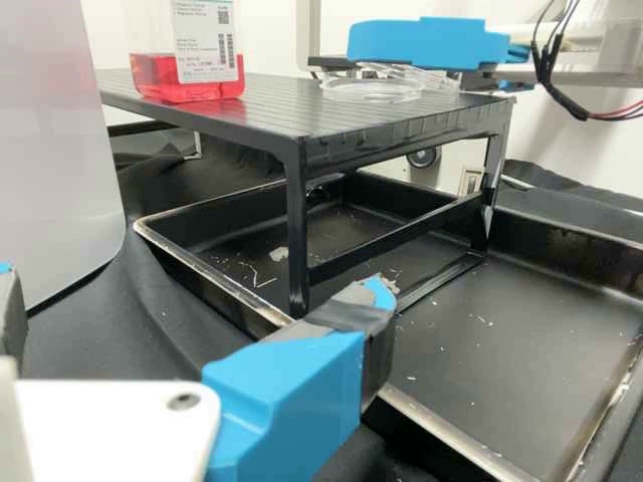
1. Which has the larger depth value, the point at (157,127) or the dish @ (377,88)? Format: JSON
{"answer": "point at (157,127)"}
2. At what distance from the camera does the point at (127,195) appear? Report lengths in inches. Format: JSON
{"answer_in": 20.2}
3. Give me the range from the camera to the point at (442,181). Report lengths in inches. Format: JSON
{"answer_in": 21.8}
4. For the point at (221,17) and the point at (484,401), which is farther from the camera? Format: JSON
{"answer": "point at (221,17)"}
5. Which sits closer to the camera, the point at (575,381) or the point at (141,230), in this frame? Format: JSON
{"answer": "point at (575,381)"}
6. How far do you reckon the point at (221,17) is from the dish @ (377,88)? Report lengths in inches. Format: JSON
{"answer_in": 5.0}
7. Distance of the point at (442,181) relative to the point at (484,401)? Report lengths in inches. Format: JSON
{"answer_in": 13.4}
